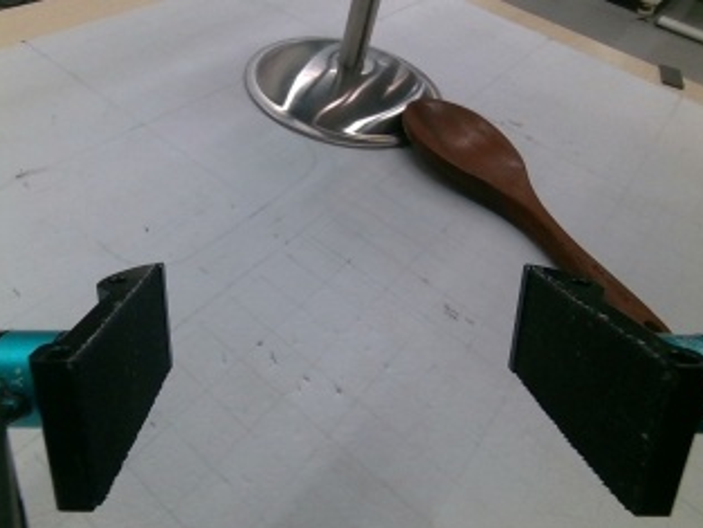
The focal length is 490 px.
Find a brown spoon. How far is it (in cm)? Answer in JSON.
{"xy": [457, 140], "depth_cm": 31.4}
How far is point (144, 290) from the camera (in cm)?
9.4
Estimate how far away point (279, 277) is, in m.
0.239
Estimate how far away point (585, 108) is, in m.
0.401
